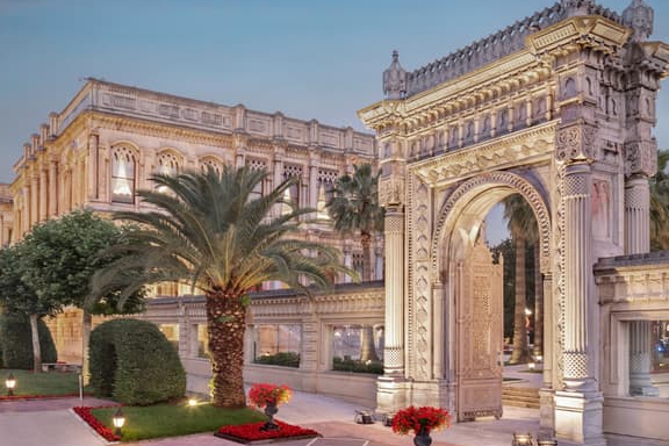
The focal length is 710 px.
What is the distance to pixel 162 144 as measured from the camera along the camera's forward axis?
47570mm

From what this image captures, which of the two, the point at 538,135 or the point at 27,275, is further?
the point at 27,275

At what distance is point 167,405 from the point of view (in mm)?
20200

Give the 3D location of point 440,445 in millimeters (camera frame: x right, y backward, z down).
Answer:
(2372, -15760, 4963)

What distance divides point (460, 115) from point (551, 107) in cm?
313

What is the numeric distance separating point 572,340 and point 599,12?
24.1 ft

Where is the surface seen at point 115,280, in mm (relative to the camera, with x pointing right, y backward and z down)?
(-6454, -21071, 1700)

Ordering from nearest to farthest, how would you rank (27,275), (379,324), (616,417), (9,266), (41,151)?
(616,417)
(379,324)
(27,275)
(9,266)
(41,151)

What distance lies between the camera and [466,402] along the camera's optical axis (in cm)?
1927

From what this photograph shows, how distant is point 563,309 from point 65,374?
78.1ft

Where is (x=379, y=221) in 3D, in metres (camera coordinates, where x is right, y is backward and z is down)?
(2.16, -34.50, -0.08)

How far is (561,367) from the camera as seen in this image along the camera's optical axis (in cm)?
1534

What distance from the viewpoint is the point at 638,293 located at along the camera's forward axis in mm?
14777

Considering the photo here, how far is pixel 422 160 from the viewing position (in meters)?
19.9

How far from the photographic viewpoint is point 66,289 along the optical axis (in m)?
28.3

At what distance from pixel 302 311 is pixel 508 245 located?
37056mm

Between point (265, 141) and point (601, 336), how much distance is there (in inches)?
1549

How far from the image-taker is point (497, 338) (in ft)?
65.5

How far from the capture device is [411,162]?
20367 millimetres

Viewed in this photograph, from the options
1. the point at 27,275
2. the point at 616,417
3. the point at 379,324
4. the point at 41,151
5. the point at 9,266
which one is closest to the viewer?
the point at 616,417

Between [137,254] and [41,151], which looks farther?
[41,151]

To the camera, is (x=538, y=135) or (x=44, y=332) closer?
(x=538, y=135)

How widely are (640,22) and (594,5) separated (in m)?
1.46
